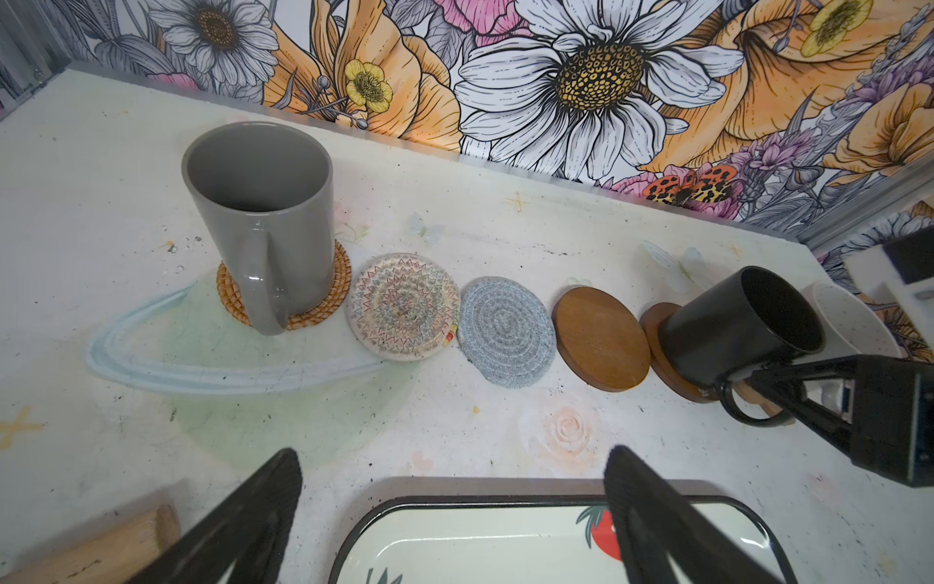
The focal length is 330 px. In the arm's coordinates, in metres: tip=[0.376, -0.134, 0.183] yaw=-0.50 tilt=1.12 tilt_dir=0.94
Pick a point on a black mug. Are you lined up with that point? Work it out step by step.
Black mug: at (732, 329)
Spot straight below the gripper: (390, 512)
Gap right in the image ≈ 0.278 m
Gap up in the image ≈ 0.125 m
Image right, in the arm's axes = (cos(yaw), sin(yaw)) = (cos(-0.50), sin(-0.50)) = (0.878, -0.479)
Image up, in the arm's axes = (-sin(yaw), cos(yaw)) = (0.479, 0.878)
Move = gap right · image right + gap up · image up = 0.278 · (0.878, -0.479) + 0.125 · (0.479, 0.878) = (0.304, -0.023) m
New position = tip + move = (0.376, -0.134) + (0.304, -0.023) = (0.680, -0.157) m
Length of the move = √(0.304² + (-0.023)²) = 0.305 m
Lined up (within 0.02 m)? 0.305 ≥ 0.02, so no
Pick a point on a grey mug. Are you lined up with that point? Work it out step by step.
Grey mug: at (263, 217)
Spot straight below the gripper: (390, 512)
Gap right in the image ≈ -0.096 m
Gap up in the image ≈ 0.121 m
Image right, in the arm's axes = (cos(yaw), sin(yaw)) = (cos(-0.50), sin(-0.50)) = (0.878, -0.479)
Image up, in the arm's axes = (-sin(yaw), cos(yaw)) = (0.479, 0.878)
Move = gap right · image right + gap up · image up = -0.096 · (0.878, -0.479) + 0.121 · (0.479, 0.878) = (-0.026, 0.152) m
New position = tip + move = (0.376, -0.134) + (-0.026, 0.152) = (0.350, 0.018) m
Length of the move = √((-0.026)² + 0.152²) = 0.154 m
Lined up (within 0.02 m)? 0.154 ≥ 0.02, so no
